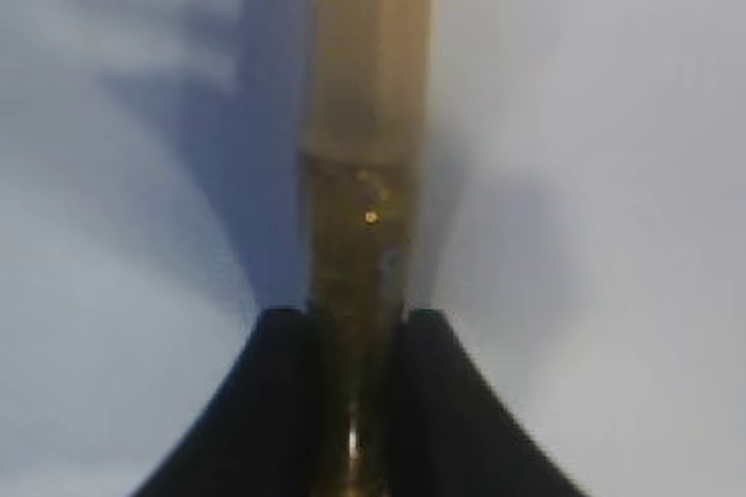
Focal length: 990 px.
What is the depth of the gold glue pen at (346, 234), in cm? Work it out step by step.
Physical span ≈ 1.1 cm
Opposite edges: (309, 233), (408, 238)
Apparent span = √((408 − 309)² + (238 − 233)²) = 99 px
Distance from the camera = focal length × physical span / apparent span = 990 × 1.1 / 99 = 11.0 cm
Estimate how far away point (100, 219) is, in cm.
12.0
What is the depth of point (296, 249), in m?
0.123
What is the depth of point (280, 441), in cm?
8.8
